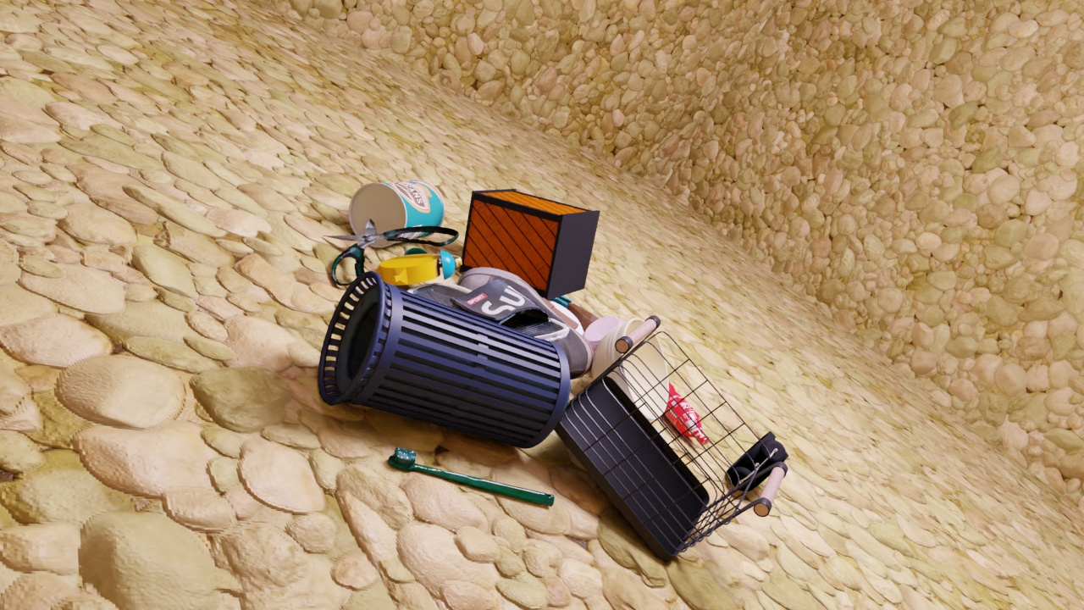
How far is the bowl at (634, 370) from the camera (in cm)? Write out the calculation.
Opposite edges: (649, 318), (650, 420)
True size across the view ≈ 15.1 cm
Size in the image = √((650 - 649)² + (420 - 318)²) = 102 px
Focal length ≈ 780 px
Distance from the camera = focal length × true size / size in the image = 780 × 15.1 / 102 = 115.5 cm
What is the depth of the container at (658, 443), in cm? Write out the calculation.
Opposite edges: (618, 356), (766, 515)
True size across the view ≈ 25.3 cm
Size in the image = √((766 - 618)² + (515 - 356)²) = 217 px
Distance from the camera = focal length × true size / size in the image = 780 × 25.3 / 217 = 90.9 cm
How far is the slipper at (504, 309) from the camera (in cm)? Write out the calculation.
Opposite edges: (424, 284), (567, 335)
True size across the view ≈ 20.0 cm
Size in the image = √((567 - 424)² + (335 - 284)²) = 152 px
Distance from the camera = focal length × true size / size in the image = 780 × 20.0 / 152 = 102.6 cm
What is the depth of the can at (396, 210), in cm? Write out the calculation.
Opposite edges: (348, 209), (444, 203)
True size across the view ≈ 15.6 cm
Size in the image = √((444 - 348)² + (209 - 203)²) = 96 px
Distance from the camera = focal length × true size / size in the image = 780 × 15.6 / 96 = 126.8 cm
